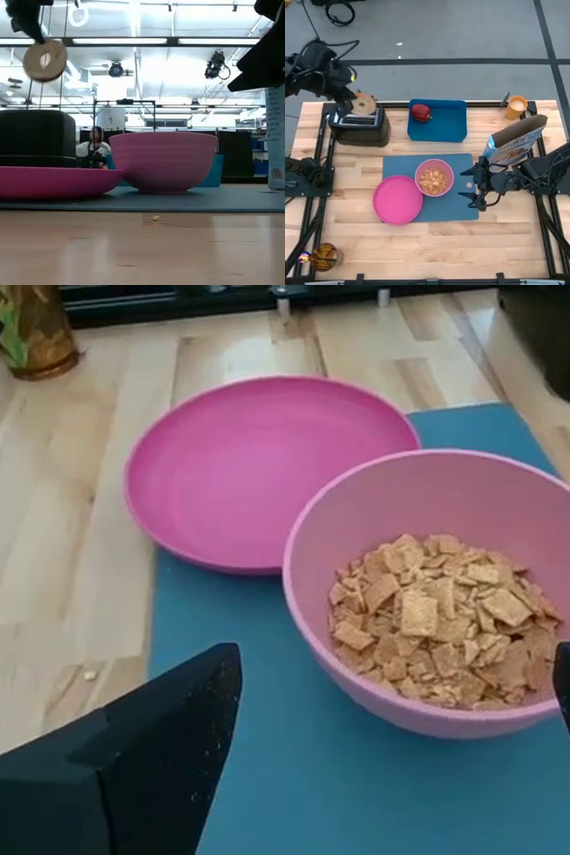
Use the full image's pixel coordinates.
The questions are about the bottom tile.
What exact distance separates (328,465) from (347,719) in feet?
0.634

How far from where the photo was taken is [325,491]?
256mm

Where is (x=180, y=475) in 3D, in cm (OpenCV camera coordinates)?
(-7.1, -6.6, 37.1)

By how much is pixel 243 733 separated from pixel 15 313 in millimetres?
422

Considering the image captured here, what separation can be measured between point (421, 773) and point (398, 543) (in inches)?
4.78

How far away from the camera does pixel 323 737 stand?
0.813 ft

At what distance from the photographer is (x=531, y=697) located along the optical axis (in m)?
0.227

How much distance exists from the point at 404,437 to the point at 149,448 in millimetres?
177

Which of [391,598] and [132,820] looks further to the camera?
[391,598]

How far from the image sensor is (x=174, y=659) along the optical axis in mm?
287

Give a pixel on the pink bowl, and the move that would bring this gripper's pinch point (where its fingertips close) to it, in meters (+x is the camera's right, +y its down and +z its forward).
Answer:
[463,583], offset (0.063, -0.013, 0.139)

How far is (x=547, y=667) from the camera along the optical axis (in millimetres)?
232

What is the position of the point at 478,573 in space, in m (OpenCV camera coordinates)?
(0.097, 0.002, 0.246)

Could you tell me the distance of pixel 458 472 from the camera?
10.76 inches

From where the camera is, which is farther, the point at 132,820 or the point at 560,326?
the point at 560,326

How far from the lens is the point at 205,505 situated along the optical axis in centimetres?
35.7

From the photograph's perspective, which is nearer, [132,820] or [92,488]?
[132,820]

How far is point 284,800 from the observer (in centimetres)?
23.2
